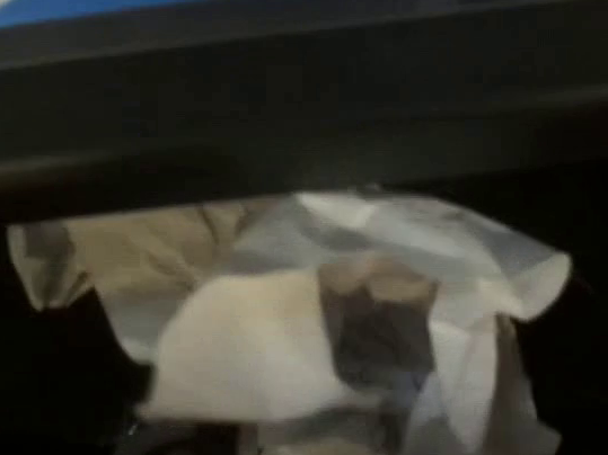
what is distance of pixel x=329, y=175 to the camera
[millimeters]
121 millimeters.
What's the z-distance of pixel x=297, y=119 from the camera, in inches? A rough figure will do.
4 inches.
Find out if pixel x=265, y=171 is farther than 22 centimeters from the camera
No.
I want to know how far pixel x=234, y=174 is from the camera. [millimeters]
121 millimeters.
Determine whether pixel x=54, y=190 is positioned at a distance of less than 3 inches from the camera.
No.
